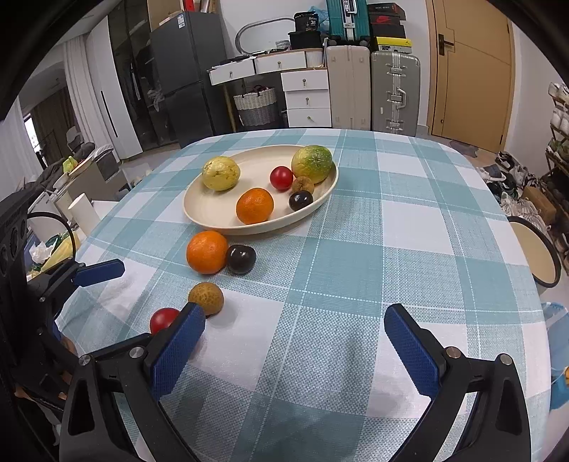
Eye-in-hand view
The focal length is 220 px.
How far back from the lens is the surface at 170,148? 216.2 cm
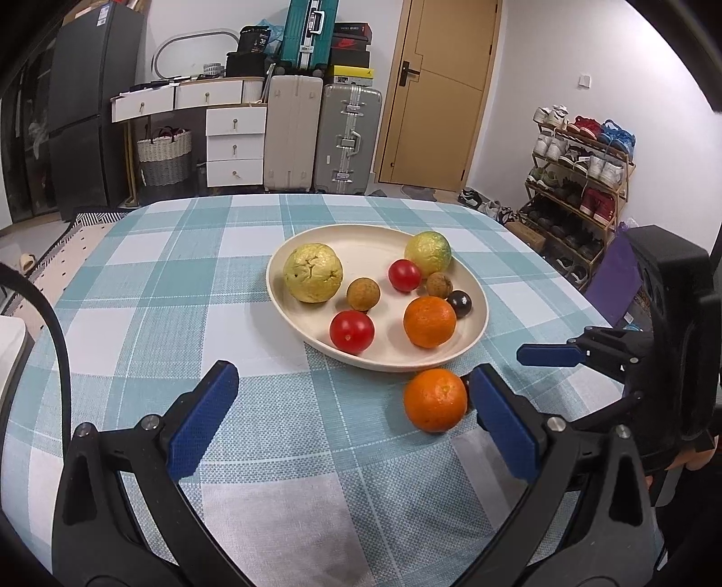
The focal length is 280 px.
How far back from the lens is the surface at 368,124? 157.1 cm
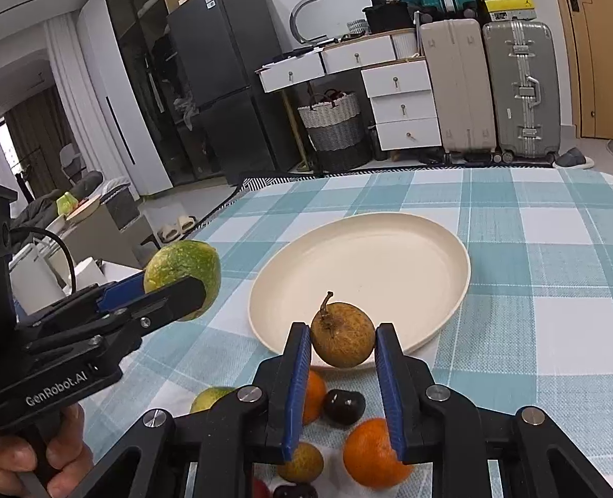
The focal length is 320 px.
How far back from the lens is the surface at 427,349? 22.1 cm
